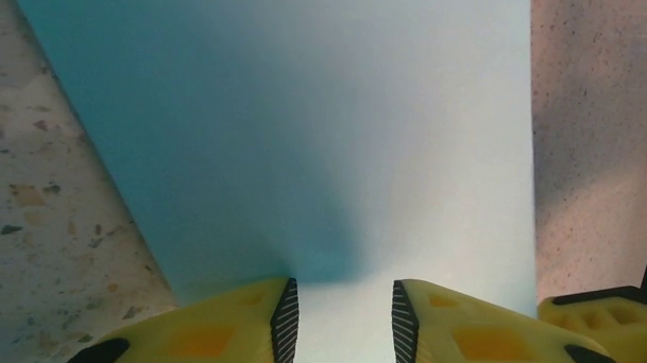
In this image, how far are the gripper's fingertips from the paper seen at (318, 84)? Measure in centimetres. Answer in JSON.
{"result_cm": 5.0}
